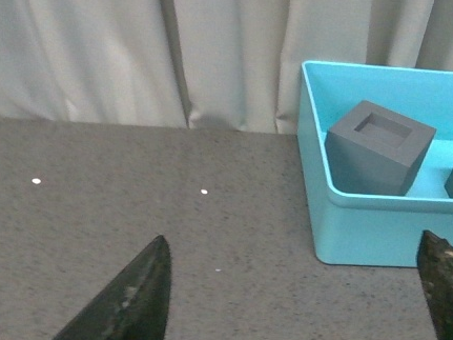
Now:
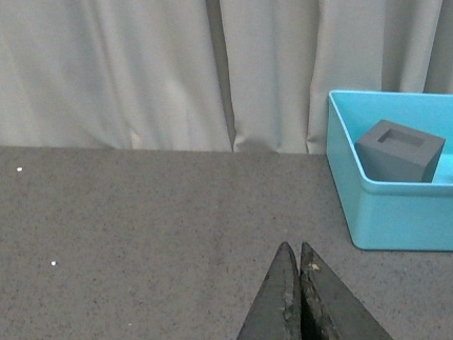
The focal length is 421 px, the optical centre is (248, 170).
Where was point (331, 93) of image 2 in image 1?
[305, 64]
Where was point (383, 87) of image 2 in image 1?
[367, 59]
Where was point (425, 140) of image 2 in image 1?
[412, 130]
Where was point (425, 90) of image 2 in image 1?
[417, 63]
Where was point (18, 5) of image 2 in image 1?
out of view
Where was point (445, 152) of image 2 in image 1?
[436, 139]
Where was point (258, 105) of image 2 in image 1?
[215, 76]
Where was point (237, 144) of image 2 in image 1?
[192, 120]
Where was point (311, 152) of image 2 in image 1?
[280, 131]
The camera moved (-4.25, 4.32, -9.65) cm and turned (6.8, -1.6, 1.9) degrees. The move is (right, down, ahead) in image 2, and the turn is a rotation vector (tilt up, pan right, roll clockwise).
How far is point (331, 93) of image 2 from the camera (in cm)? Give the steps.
Same point in image 1: (305, 64)
Lens distortion: small
Without the rotation = (305, 64) rotated by (-6.8, 1.6, -1.9) degrees = (313, 114)
Disparity in y = 114 - 93 = 21 px
Pixels from centre = 114 - 170 = -56 px
Depth = (focal length * move down - pixels from centre * move ahead) / disparity = (421 * 4.32 - (-56) * (-9.65)) / 21 = (1818.72 - 540.4) / 21 = 1278.32 / 21 = 60.9 cm
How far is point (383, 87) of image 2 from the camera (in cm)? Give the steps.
Same point in image 1: (367, 59)
Lens distortion: small
Without the rotation = (367, 59) rotated by (-6.8, 1.6, -1.9) degrees = (374, 106)
Disparity in y = 106 - 87 = 19 px
Pixels from centre = 106 - 170 = -64 px
Depth = (focal length * move down - pixels from centre * move ahead) / disparity = (421 * 4.32 - (-64) * (-9.65)) / 19 = (1818.72 - 617.6) / 19 = 1201.12 / 19 = 63.2 cm
